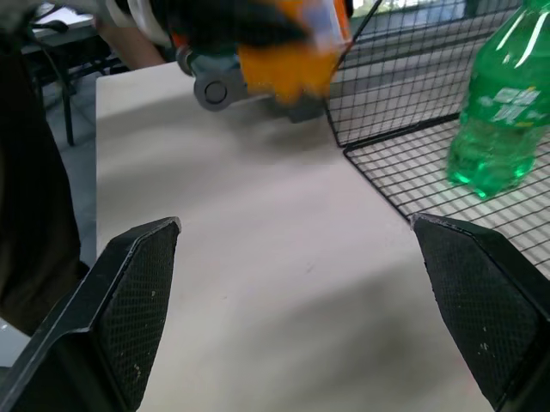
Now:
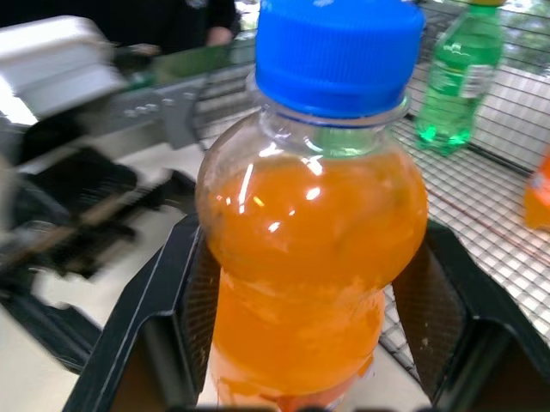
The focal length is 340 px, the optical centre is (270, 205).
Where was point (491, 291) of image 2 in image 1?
on the gripper
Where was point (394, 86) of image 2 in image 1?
moved
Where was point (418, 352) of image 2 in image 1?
on the gripper
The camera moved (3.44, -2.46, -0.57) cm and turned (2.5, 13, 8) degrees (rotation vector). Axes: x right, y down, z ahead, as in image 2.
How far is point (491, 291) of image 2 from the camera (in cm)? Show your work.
In image 1: it moves with the camera, so can't triangulate
Depth by eye: about 6.3 cm
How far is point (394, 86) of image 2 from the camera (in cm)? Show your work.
In image 1: it moved, so can't triangulate
Depth by eye: about 5.7 cm
